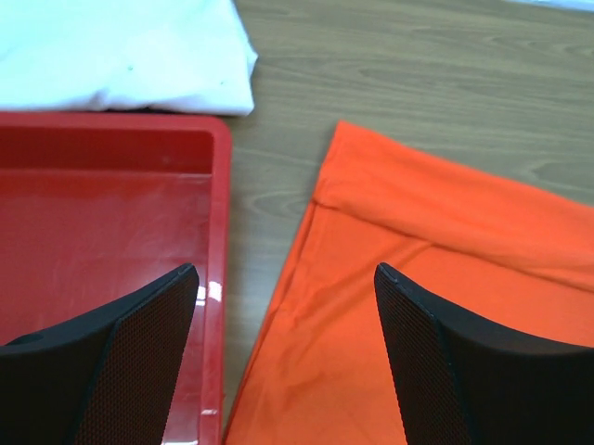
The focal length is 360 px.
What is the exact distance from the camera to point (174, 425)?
0.957ft

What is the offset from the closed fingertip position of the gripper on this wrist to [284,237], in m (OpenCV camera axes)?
(-0.008, -0.008, 0.198)

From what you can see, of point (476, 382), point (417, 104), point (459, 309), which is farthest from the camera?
point (417, 104)

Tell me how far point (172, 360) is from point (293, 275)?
0.22 m

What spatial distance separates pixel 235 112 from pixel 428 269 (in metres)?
0.24

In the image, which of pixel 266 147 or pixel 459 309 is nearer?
pixel 459 309

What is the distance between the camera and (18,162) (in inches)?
12.82

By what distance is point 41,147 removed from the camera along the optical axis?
0.995 feet

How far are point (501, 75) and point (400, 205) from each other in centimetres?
21.6

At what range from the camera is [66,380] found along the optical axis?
6.8 cm

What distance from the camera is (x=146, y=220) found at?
1.104 feet

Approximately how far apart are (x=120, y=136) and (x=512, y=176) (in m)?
0.38

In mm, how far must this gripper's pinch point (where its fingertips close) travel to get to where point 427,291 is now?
60

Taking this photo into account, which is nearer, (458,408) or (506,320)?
(458,408)

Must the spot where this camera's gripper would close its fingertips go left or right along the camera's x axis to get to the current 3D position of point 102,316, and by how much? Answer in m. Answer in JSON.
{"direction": "left", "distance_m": 0.043}

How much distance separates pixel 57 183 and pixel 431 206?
36.1 cm

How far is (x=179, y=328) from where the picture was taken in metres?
0.13

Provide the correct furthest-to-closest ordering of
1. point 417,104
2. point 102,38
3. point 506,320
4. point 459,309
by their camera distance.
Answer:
point 417,104 → point 506,320 → point 102,38 → point 459,309

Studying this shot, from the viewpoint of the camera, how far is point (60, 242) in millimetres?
325

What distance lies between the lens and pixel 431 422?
8.8 cm

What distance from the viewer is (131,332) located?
9.3 centimetres

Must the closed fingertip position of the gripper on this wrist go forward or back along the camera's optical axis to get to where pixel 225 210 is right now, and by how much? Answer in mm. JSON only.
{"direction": "forward", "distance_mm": 121}

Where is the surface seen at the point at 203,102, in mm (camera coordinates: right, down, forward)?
(-86, -112, 327)

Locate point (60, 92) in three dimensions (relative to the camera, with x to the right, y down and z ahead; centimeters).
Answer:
(-19.1, -10.8, 28.8)

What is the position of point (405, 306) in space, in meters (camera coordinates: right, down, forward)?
(0.031, 0.024, 0.108)

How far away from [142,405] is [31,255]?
0.969 feet
